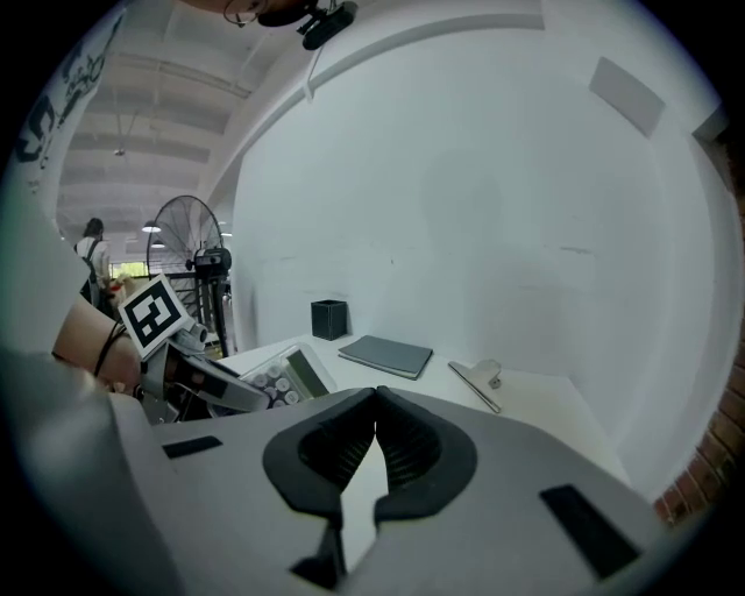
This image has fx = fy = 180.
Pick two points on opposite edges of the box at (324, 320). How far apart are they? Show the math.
Actual size ≈ 12.3 cm
Opposite edges: (312, 320), (347, 320)
Size in pixels = 347 − 312 = 35 px
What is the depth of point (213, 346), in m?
2.106
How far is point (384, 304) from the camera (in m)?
0.557
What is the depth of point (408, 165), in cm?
48.0
